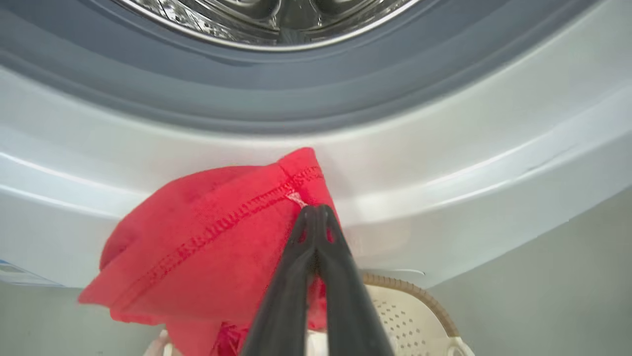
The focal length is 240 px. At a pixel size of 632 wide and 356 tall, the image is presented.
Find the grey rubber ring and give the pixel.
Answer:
(297, 99)

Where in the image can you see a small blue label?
(19,274)

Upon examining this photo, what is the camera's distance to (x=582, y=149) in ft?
0.396

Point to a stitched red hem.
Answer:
(217,238)
